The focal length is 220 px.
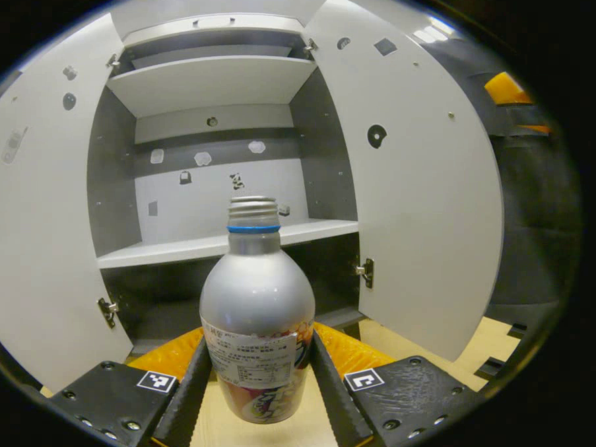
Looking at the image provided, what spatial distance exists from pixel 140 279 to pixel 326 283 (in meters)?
0.436

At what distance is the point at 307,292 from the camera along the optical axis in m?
0.097

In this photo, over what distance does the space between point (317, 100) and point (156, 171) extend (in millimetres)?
462

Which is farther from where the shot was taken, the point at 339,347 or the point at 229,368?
the point at 339,347

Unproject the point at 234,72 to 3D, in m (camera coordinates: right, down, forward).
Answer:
(-0.126, -0.411, 0.363)

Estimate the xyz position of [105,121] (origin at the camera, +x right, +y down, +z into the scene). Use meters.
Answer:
(-0.377, -0.253, 0.245)

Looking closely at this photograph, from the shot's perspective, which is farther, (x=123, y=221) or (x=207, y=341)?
(x=123, y=221)

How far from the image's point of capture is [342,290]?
0.416m

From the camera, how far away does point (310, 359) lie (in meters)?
0.104

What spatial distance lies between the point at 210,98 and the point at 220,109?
57mm

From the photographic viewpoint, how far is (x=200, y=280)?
1.535 feet

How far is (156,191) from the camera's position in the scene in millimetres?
465

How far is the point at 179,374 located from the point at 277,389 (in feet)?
0.176

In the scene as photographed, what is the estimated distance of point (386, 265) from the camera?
0.292 meters

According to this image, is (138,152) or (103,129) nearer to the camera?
(103,129)

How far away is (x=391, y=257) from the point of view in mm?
282

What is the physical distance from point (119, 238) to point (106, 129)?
27.6 cm

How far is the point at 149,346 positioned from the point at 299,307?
13.31 inches

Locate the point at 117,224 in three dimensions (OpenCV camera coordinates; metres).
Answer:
(-0.371, -0.003, 0.320)

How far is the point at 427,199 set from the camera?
21.5cm

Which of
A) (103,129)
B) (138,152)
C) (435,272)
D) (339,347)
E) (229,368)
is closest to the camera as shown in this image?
(229,368)

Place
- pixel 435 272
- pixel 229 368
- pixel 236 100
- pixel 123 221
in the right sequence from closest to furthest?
pixel 229 368, pixel 435 272, pixel 123 221, pixel 236 100

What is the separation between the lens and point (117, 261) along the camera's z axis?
8.48 inches
